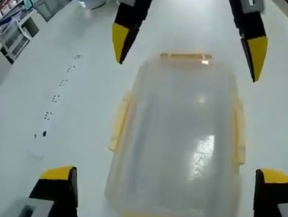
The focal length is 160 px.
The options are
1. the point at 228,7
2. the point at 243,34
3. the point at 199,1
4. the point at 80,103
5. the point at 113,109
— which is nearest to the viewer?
the point at 243,34

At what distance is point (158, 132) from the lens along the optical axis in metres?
0.210

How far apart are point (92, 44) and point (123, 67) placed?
0.157m

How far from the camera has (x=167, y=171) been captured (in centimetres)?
18.1

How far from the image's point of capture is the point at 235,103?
0.196 meters

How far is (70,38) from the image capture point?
44.7 cm

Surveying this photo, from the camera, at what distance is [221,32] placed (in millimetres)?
278

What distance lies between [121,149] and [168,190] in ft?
0.273

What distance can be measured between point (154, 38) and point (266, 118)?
272 millimetres

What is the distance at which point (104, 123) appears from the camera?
24.1 centimetres

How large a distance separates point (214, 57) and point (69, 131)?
0.293 meters

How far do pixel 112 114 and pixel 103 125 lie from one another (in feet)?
0.074

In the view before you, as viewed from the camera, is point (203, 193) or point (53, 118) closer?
point (203, 193)

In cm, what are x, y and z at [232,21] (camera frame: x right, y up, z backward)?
(21.1, 21.3, -29.0)

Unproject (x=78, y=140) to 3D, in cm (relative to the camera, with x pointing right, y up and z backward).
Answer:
(-11.0, -5.3, -23.9)

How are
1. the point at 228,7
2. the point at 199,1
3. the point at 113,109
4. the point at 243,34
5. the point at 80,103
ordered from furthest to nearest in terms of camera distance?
the point at 199,1, the point at 228,7, the point at 80,103, the point at 113,109, the point at 243,34

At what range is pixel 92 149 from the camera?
0.225 meters

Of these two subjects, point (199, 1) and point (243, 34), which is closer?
point (243, 34)

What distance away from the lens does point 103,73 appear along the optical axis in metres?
0.301

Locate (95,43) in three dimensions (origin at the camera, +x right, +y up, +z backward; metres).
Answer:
(-0.133, 0.166, -0.372)

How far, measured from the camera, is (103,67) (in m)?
0.310

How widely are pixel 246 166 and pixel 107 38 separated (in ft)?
1.318
